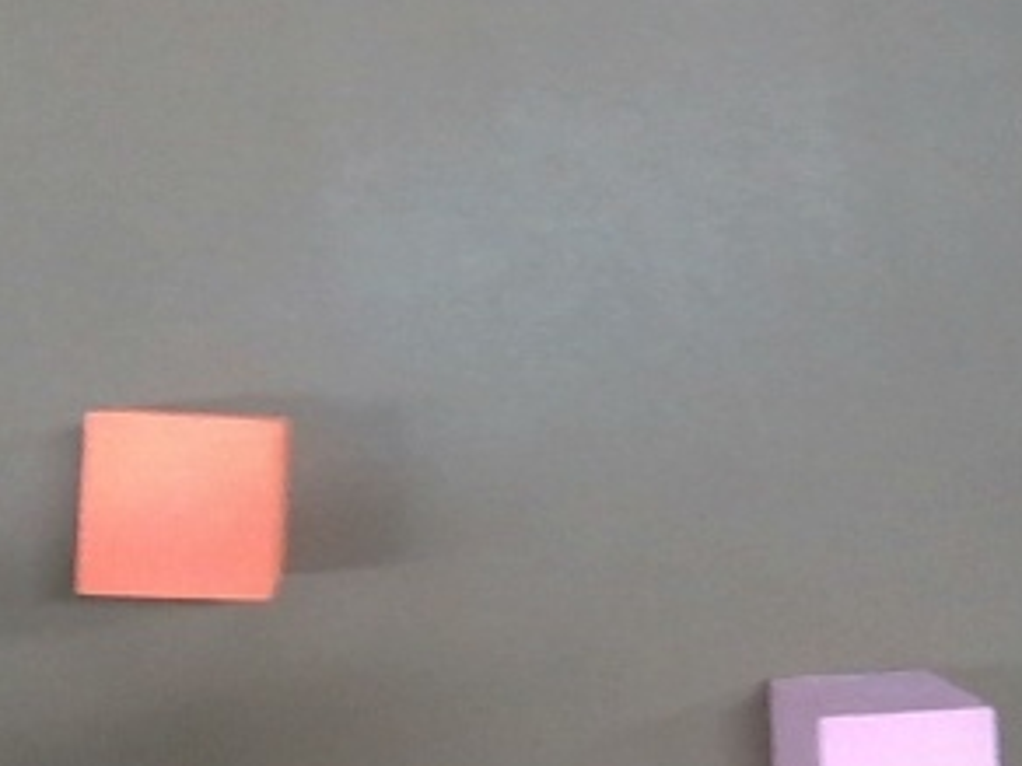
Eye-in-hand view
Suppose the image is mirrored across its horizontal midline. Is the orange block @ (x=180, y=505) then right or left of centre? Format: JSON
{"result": "left"}

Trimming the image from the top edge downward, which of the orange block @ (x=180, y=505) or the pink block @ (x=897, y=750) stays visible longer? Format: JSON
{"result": "the pink block"}

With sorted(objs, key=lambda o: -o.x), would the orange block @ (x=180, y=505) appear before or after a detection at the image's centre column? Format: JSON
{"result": "after"}

